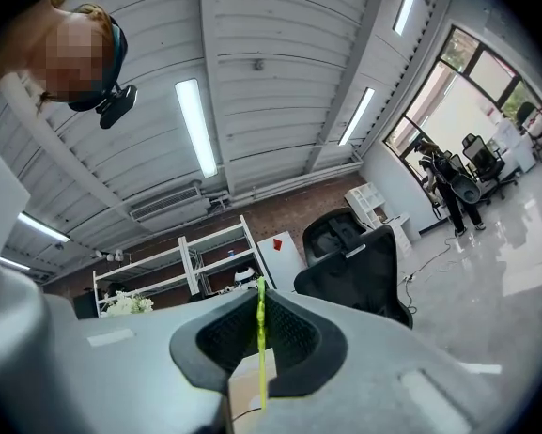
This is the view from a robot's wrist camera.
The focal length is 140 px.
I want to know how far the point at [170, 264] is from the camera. 2.14 metres.
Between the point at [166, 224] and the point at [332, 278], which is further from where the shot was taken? The point at [166, 224].
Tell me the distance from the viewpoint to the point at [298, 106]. 1.80 metres.
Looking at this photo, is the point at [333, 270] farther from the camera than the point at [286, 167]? No.
